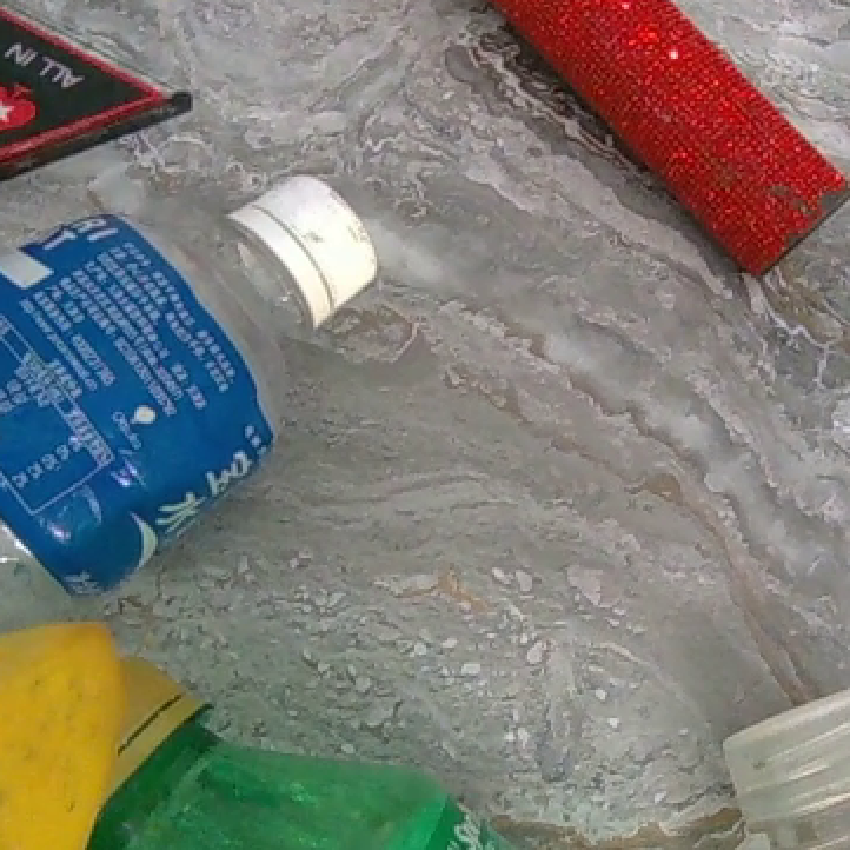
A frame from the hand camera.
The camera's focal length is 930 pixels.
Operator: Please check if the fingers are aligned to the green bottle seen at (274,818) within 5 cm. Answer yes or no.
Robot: No
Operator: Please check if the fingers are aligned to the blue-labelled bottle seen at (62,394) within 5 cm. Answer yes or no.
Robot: No
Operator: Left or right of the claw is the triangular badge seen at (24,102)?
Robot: left
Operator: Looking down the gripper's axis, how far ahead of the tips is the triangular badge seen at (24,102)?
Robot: Around 6.6 in forward.
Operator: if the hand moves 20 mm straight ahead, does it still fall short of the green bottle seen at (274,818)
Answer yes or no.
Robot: Yes
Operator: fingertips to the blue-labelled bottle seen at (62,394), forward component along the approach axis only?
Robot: Roughly 2.6 in ahead of the tips.
